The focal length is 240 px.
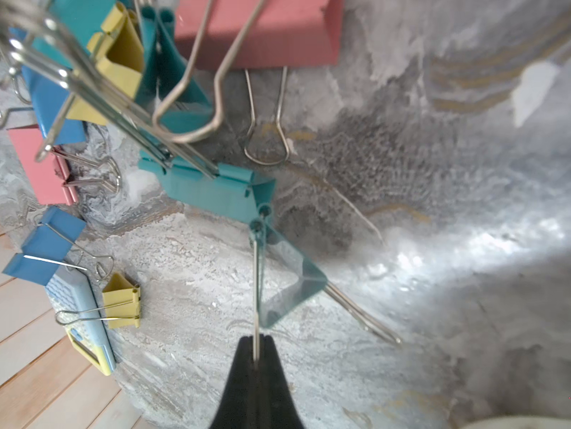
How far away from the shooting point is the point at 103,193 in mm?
149

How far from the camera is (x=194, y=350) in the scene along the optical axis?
0.19 metres

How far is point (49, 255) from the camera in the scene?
15.6 centimetres

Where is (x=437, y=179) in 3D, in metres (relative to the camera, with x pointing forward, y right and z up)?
(0.078, 0.045, 0.010)

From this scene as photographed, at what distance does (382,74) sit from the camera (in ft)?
0.23

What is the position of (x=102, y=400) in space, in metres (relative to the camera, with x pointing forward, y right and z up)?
(0.388, -0.321, -0.305)

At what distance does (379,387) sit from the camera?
0.12m

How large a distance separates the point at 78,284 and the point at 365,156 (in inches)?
11.04

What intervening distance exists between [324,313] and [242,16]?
112mm

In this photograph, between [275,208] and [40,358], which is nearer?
[275,208]

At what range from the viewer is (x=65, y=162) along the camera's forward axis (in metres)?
0.15

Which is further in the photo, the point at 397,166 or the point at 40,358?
the point at 40,358

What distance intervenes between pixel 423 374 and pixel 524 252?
0.206ft

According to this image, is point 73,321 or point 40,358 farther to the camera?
point 40,358

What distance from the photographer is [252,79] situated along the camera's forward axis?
0.08m

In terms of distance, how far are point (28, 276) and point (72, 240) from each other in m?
0.03

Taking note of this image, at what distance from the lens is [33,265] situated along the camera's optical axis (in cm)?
15.0

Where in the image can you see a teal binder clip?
[290, 286]
